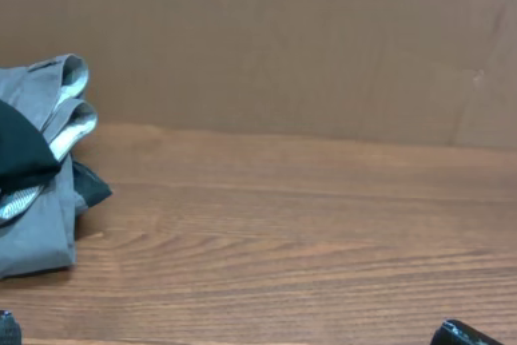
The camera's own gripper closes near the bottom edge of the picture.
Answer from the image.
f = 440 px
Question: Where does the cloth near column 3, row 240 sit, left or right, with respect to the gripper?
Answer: left

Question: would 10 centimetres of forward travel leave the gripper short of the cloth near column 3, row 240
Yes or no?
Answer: yes

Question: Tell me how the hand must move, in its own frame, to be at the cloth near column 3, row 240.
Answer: 16.2 centimetres to the left, then 10.2 centimetres down, then 19.0 centimetres forward

